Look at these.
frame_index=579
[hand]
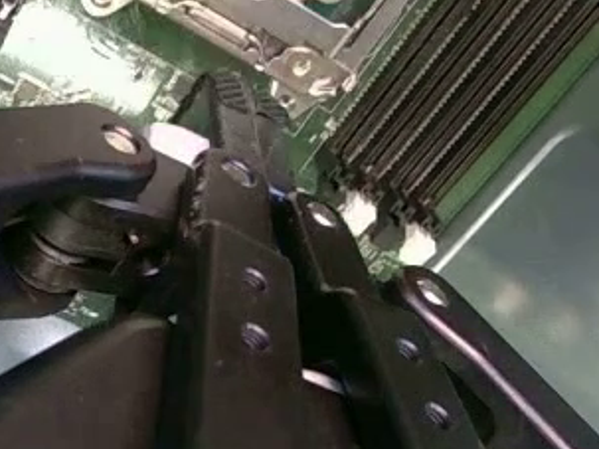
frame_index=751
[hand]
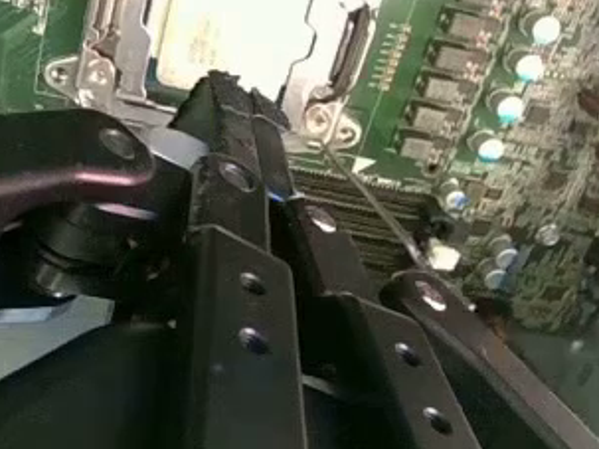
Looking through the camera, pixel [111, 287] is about 11.0 cm away.
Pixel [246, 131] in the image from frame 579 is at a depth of 14.5 cm.
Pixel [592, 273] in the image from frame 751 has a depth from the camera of 30.2 cm.
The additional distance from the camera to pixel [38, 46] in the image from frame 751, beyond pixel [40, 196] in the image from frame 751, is 13.4 cm.
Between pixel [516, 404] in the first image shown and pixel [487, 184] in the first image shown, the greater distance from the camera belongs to pixel [487, 184] in the first image shown.
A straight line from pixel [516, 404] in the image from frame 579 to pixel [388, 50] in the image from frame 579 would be 11.6 cm long.
